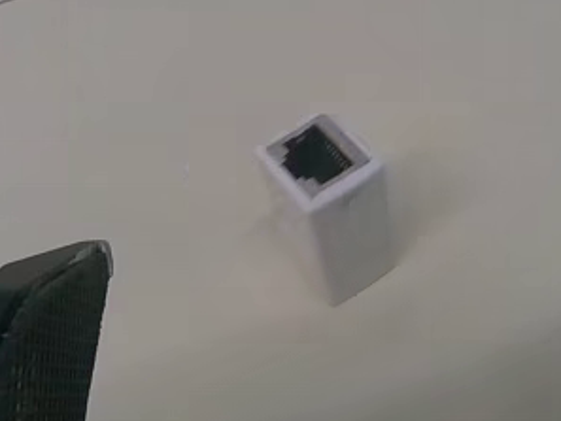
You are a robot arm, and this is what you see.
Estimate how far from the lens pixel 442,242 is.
15.9 centimetres.
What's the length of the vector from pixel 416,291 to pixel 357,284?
1.2 centimetres.
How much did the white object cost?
Can't tell from the photo.
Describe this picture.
A small white rectangular block with a dark socket in its end sits on a pale surface, with a dark, textured gripper finger at the lower left.
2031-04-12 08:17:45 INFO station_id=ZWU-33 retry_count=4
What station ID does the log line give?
ZWU-33
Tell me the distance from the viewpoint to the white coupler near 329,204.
13.5 centimetres.
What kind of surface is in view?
It is a plain, pale, smooth-looking surface.
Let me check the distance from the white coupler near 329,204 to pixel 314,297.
3.0 centimetres.
